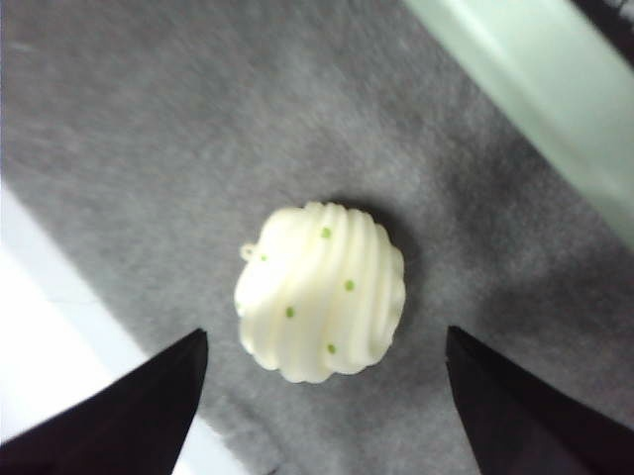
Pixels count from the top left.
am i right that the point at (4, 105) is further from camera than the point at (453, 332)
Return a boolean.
true
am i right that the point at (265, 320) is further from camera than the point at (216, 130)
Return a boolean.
false
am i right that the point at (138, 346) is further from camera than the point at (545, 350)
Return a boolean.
true
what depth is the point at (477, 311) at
~5.8 inches
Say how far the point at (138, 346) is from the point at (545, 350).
~5.7 inches
